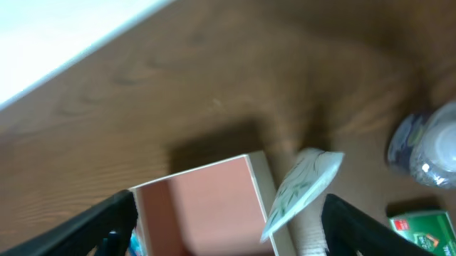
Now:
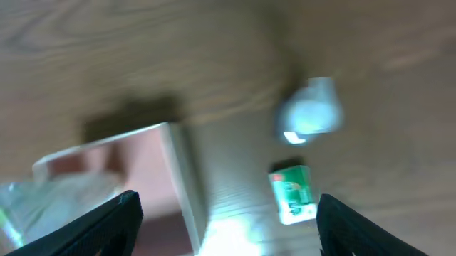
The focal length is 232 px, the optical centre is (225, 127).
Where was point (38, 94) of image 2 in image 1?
[135, 122]
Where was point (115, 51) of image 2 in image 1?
[199, 77]
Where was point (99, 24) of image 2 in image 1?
[184, 53]
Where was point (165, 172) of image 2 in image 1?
[251, 204]
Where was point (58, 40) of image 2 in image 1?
[151, 73]
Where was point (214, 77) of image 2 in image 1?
[305, 95]
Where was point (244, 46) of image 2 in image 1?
[341, 55]
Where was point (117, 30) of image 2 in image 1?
[200, 56]
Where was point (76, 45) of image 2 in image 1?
[165, 75]
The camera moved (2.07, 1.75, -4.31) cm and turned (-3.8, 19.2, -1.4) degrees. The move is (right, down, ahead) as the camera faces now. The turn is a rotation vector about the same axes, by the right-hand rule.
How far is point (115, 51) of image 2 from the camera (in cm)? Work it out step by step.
In image 1: (199, 77)
Lens distortion: small
Corrected for the turn = (199, 77) rotated by (3.8, -19.2, 1.4) degrees = (114, 53)
Shift in y = 53 − 51 = 2 px, too small to triangulate
Depth by eye ≈ 41.6 cm
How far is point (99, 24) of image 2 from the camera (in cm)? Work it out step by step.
In image 1: (184, 53)
Lens distortion: small
Corrected for the turn = (184, 53) rotated by (3.8, -19.2, 1.4) degrees = (95, 22)
Shift in x = 95 − 99 = -4 px, too small to triangulate
Depth by eye ≈ 41.8 cm
